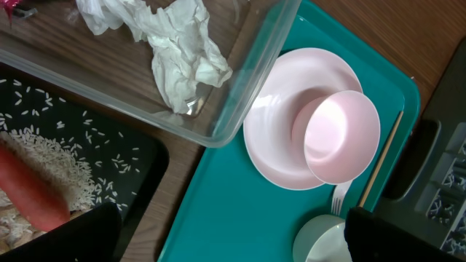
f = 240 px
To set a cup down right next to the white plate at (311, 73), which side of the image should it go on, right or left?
right

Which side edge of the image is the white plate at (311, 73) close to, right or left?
right

